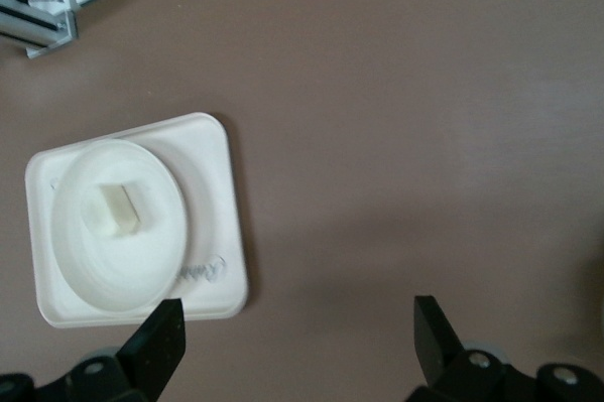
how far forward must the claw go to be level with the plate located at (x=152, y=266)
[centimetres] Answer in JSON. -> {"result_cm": 27.7}
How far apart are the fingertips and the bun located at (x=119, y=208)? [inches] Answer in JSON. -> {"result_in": 14.8}
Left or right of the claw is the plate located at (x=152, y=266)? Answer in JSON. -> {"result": "left"}
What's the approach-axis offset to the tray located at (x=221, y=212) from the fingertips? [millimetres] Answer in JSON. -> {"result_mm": 256}
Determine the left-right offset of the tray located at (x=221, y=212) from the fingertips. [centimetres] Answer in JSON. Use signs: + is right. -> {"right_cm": -9.8}
